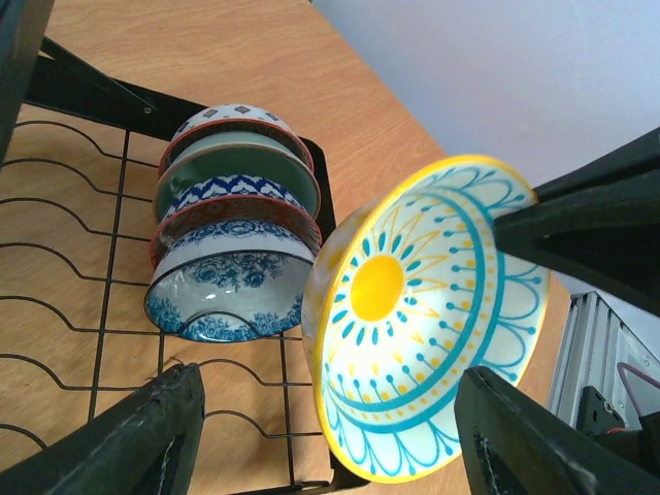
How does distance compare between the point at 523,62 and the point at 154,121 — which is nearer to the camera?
the point at 154,121

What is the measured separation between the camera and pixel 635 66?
1.675ft

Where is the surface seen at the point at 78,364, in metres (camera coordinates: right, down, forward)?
(-0.161, 0.078, 0.260)

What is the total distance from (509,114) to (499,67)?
0.072m

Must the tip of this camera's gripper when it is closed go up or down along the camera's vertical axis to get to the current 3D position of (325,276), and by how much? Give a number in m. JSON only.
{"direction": "up", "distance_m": 0.024}

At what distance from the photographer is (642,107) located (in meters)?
0.526

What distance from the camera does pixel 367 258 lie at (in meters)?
0.174

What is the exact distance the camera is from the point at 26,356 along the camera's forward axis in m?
0.246

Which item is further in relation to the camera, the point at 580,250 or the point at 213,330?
the point at 213,330

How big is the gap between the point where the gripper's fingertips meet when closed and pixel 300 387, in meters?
0.253

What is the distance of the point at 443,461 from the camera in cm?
16.0

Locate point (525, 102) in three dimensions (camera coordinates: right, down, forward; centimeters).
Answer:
(29.5, -21.1, 59.6)

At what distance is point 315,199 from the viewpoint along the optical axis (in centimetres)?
30.9

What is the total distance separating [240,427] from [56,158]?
248 mm

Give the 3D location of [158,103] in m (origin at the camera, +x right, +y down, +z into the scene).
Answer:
(-0.133, -0.111, 0.316)

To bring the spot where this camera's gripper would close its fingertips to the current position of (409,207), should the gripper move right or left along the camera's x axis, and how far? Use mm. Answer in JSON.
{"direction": "right", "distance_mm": 34}

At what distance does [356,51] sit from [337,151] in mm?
295

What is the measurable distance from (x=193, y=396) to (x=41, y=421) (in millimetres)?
213

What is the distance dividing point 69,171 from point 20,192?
3.7 centimetres

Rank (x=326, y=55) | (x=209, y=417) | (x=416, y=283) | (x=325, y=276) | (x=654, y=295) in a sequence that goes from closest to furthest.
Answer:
(x=325, y=276) → (x=654, y=295) → (x=416, y=283) → (x=209, y=417) → (x=326, y=55)

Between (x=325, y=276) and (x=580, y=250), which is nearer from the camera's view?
(x=325, y=276)

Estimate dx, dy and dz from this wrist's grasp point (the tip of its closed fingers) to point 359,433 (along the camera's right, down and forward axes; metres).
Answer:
(0.012, 0.038, 0.057)

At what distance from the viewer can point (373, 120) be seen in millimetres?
584

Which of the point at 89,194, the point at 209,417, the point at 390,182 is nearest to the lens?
the point at 209,417

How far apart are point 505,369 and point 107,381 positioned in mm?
243

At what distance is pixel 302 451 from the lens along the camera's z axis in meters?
0.309

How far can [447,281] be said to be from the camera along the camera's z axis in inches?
7.59
